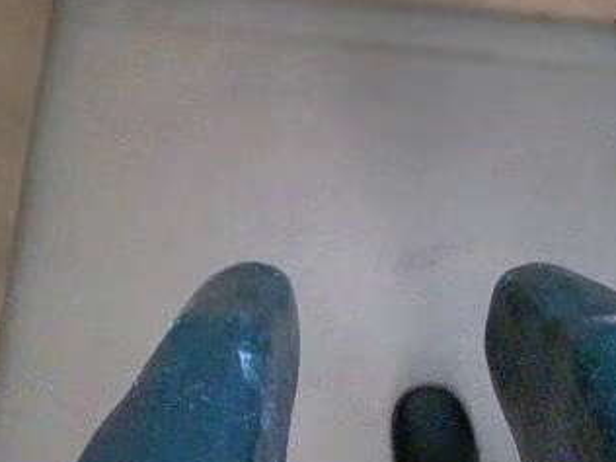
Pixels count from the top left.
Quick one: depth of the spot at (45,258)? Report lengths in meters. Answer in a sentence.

Along the camera's viewing axis, the spot at (45,258) is 0.707 meters out.

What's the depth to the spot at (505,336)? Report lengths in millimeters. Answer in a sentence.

The depth of the spot at (505,336) is 95 millimeters.

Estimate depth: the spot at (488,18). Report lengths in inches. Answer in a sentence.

In this image, the depth of the spot at (488,18) is roughly 28.0 inches.

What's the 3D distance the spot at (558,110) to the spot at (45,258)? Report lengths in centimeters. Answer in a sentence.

The spot at (45,258) lies at a distance from the spot at (558,110) of about 47.5 centimeters.

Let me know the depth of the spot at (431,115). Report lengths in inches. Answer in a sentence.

From the lens, the spot at (431,115) is about 27.9 inches away.

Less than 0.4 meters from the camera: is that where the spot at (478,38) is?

No

